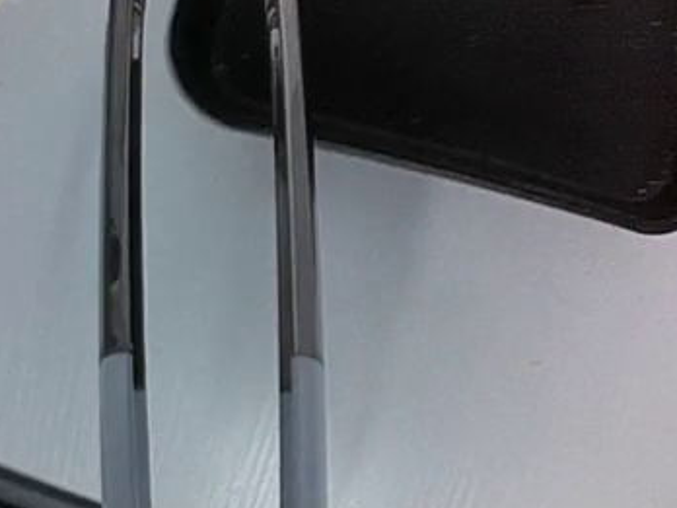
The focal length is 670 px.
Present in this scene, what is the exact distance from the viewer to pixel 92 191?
275 millimetres

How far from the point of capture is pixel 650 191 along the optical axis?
0.909 ft

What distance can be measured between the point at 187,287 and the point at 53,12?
144 mm

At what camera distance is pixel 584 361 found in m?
0.277

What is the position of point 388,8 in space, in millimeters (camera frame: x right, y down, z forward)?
(24, -107, 280)

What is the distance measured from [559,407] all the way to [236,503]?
14.5cm

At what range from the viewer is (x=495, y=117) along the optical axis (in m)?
0.279

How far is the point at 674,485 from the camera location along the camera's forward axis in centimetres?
27.5

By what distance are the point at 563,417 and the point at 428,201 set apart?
0.110 meters

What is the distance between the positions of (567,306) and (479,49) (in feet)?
0.379

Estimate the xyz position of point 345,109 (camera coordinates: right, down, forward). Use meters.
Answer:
(0.004, -0.060, 0.277)

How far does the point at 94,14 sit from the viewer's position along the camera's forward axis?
27.8 cm

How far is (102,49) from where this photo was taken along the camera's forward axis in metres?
0.276

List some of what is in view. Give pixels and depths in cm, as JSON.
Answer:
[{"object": "tray", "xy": [456, 86], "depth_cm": 27.9}]

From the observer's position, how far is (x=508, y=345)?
0.276 m
